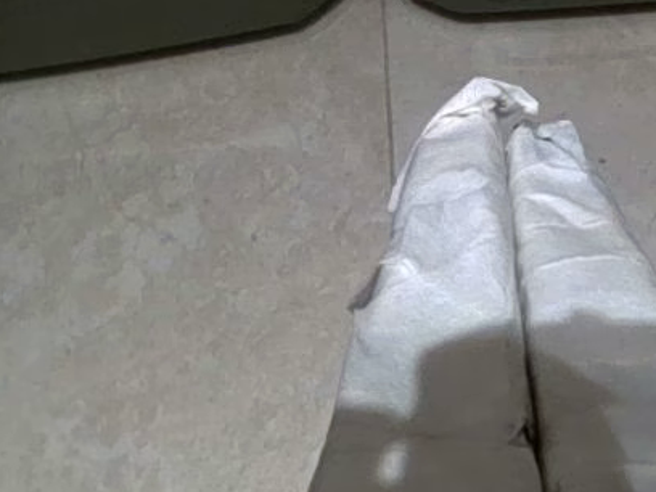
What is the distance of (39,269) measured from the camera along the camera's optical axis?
0.911m

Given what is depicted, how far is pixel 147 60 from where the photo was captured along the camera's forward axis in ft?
3.150

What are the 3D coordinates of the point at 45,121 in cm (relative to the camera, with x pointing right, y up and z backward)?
(-25.5, 11.4, -96.4)

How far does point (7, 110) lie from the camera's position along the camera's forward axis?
0.975 metres

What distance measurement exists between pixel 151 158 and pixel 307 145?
0.142 metres

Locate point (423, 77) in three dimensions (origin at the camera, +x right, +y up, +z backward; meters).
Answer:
(0.082, 0.145, -0.892)

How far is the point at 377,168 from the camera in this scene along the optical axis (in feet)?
2.858

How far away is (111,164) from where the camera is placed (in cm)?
93.4

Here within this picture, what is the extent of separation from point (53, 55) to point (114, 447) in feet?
1.135

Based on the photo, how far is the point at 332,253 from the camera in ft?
2.808

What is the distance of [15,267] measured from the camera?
0.915m

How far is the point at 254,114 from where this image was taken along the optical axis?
91.5 cm

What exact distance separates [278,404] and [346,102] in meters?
0.263

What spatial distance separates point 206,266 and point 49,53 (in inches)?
9.49

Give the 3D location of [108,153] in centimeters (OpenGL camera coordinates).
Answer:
(-19.3, 8.3, -93.9)

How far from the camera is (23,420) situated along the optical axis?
2.840ft
